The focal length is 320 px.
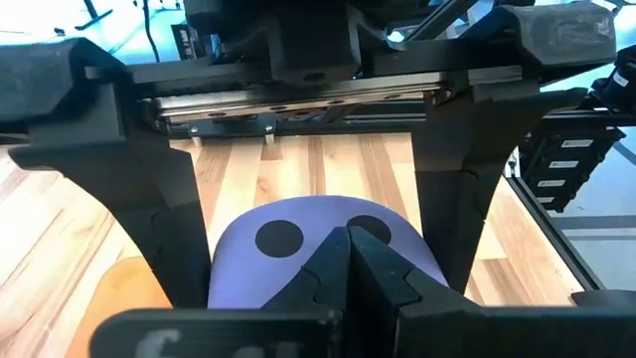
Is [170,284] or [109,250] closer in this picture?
[170,284]

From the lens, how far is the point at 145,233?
0.303ft

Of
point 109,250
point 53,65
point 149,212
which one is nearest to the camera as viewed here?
point 53,65

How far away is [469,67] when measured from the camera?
0.102 meters

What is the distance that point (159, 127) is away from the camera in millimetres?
101

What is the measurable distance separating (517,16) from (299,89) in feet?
0.202

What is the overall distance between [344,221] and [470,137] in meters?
0.053

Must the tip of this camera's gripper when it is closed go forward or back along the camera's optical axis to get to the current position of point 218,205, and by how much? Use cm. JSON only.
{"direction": "forward", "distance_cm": 26.8}

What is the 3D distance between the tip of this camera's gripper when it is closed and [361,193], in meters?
0.281

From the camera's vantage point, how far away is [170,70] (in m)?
0.089

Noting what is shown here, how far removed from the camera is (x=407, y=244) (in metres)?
0.116

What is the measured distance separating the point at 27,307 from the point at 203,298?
30.1 centimetres

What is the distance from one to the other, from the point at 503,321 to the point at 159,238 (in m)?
0.089

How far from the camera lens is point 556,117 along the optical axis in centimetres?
47.9

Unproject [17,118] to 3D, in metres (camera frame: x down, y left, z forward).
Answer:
(-0.014, 0.068, 0.072)

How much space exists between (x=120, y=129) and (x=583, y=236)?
5.859 feet

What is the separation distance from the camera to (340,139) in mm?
471

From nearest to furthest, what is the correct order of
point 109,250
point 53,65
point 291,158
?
point 53,65 < point 109,250 < point 291,158

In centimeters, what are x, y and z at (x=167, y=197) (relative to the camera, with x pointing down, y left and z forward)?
(0.4, 4.5, 9.4)

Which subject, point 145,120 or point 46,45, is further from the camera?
point 145,120

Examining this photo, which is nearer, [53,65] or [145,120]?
[53,65]

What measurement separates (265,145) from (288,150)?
1.41 inches

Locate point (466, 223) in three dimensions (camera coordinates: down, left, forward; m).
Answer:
(0.013, -0.047, 0.104)

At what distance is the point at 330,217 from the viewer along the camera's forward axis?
0.124 metres

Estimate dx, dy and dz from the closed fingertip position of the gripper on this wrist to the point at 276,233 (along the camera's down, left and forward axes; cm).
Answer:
(-0.1, 2.6, 0.8)

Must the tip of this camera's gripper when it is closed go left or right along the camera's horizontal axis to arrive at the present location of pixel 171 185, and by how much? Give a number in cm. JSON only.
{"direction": "left", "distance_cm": 5.6}

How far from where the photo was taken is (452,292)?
0.064m
